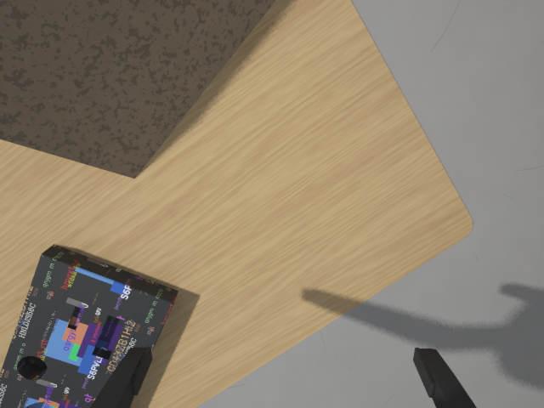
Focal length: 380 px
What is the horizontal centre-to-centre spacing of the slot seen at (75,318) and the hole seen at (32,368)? About 0.043 meters
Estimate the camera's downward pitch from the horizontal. About 74°
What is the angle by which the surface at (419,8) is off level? About 0°
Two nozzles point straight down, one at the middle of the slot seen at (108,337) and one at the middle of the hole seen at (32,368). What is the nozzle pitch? About 0.049 meters
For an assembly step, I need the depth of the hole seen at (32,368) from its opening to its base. About 0.012 meters
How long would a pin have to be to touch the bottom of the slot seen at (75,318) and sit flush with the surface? About 0.003 meters
